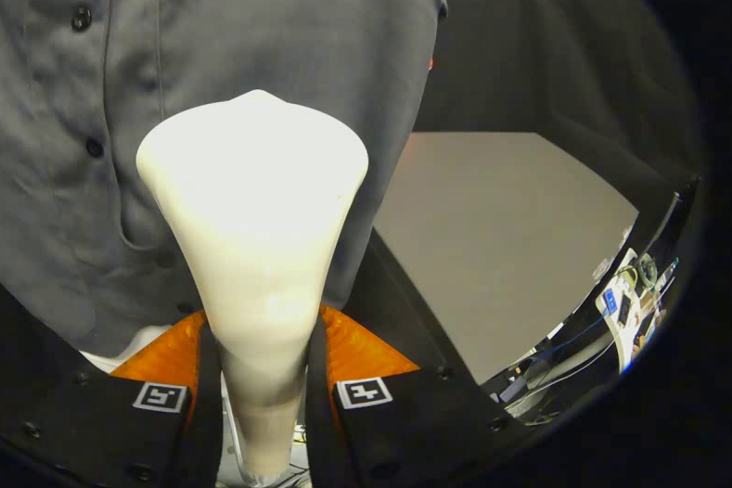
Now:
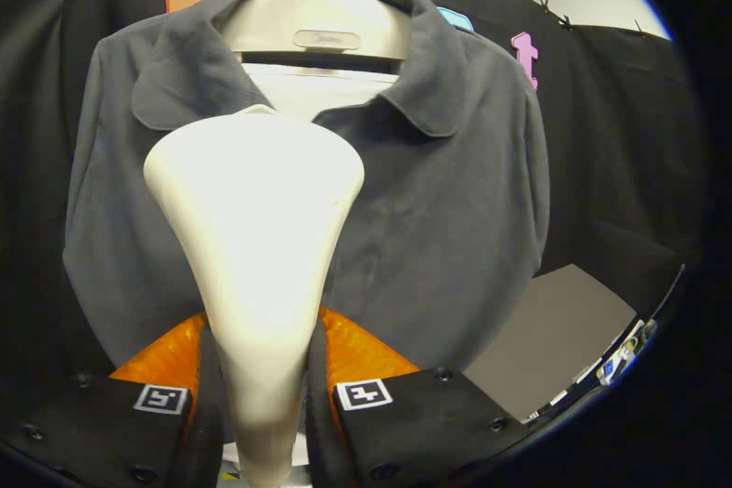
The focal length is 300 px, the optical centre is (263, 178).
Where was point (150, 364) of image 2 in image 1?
on the gripper
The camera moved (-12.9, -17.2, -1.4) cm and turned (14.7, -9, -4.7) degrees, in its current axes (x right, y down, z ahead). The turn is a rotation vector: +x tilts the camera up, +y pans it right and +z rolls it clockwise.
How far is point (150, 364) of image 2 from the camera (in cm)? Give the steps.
In image 1: it moves with the camera, so can't triangulate
Depth: about 8.8 cm
